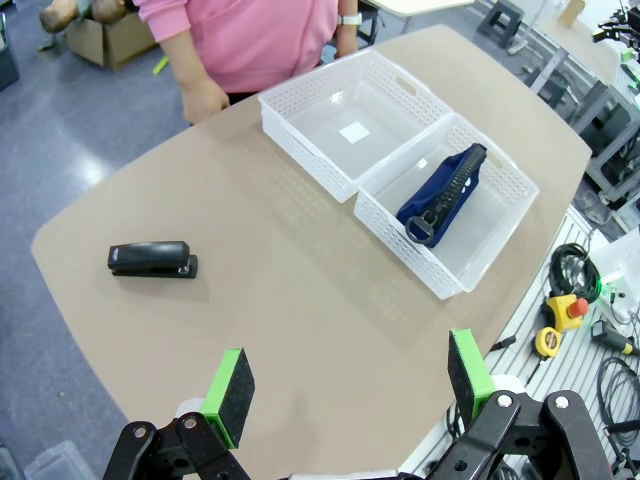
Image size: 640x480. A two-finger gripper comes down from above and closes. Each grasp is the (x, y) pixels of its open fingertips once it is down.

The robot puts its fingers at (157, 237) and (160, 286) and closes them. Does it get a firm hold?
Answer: Yes

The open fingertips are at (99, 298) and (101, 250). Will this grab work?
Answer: No

